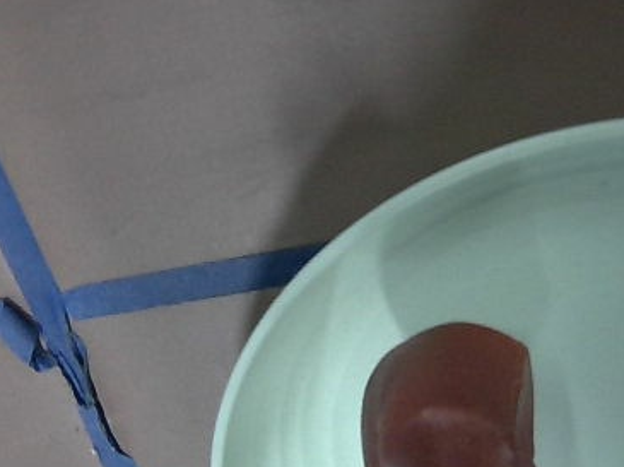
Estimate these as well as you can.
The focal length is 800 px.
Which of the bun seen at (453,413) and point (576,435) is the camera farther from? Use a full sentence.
From the camera's viewpoint, the farther of the bun seen at (453,413) and point (576,435) is point (576,435).

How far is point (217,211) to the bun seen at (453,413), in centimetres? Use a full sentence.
The straight-line distance between point (217,211) and the bun seen at (453,413) is 9.3 cm.

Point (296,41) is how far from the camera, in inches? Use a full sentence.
Point (296,41) appears at a camera distance of 7.4 in.

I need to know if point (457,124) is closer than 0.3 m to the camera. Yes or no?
Yes

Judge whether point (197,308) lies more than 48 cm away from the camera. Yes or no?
No

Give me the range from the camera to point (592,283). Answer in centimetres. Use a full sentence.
Relative to the camera, point (592,283) sits at a depth of 20.1 cm.

